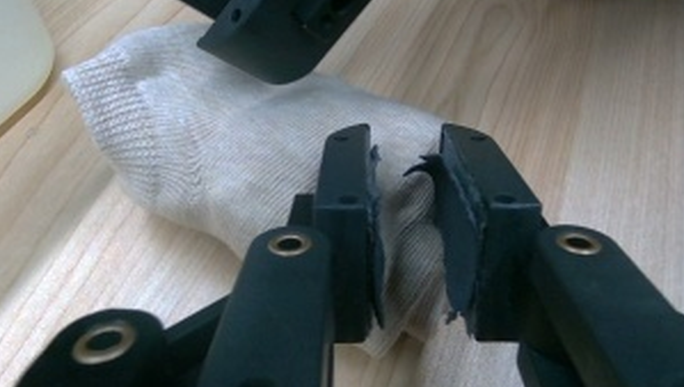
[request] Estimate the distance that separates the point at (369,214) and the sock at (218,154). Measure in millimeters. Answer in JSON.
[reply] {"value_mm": 41}
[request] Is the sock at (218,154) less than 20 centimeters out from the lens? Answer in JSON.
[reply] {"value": true}
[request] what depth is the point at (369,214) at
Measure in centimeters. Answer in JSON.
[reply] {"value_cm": 7.7}
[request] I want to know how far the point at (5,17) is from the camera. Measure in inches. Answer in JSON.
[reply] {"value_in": 5.6}
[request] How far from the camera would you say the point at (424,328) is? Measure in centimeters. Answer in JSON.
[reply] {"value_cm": 11.0}
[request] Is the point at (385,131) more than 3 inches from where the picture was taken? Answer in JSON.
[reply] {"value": true}
